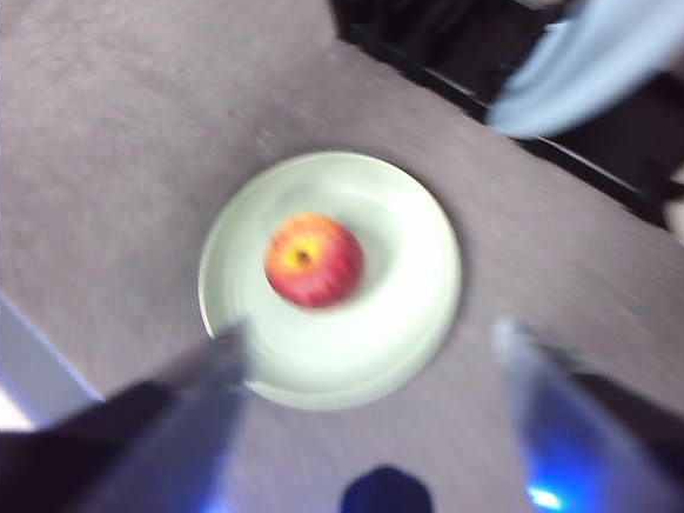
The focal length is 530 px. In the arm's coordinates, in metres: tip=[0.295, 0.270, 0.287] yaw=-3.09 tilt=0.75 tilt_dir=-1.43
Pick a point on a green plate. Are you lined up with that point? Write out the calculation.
Green plate: pixel (307, 351)
Going straight down, the gripper lands at: (404, 402)
Offset right in the image ≈ -0.074 m
Offset up in the image ≈ 0.037 m
Image right, in the arm's axes = (cos(yaw), sin(yaw)) = (cos(-3.09), sin(-3.09)) = (-0.999, -0.052)
Image up, in the arm's axes = (-sin(yaw), cos(yaw)) = (0.052, -0.999)
Move = offset right × image right + offset up × image up = -0.074 × (-0.999, -0.052) + 0.037 × (0.052, -0.999) = (0.076, -0.033) m
Target = tip + move = (0.295, 0.270) + (0.076, -0.033) = (0.371, 0.237) m
Length of the move = √(0.076² + (-0.033)²) = 0.083 m
Lined up (within 0.02 m)? 0.083 ≥ 0.02, so no
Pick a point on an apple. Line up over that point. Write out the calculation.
Apple: pixel (315, 257)
Going straight down, the gripper lands at: (404, 402)
Offset right in the image ≈ -0.058 m
Offset up in the image ≈ 0.090 m
Image right, in the arm's axes = (cos(yaw), sin(yaw)) = (cos(-3.09), sin(-3.09)) = (-0.999, -0.052)
Image up, in the arm's axes = (-sin(yaw), cos(yaw)) = (0.052, -0.999)
Move = offset right × image right + offset up × image up = -0.058 × (-0.999, -0.052) + 0.090 × (0.052, -0.999) = (0.063, -0.087) m
Target = tip + move = (0.295, 0.270) + (0.063, -0.087) = (0.358, 0.183) m
Length of the move = √(0.063² + (-0.087)²) = 0.107 m
Lined up already (within 0.02 m)? 0.107 ≥ 0.02, so no
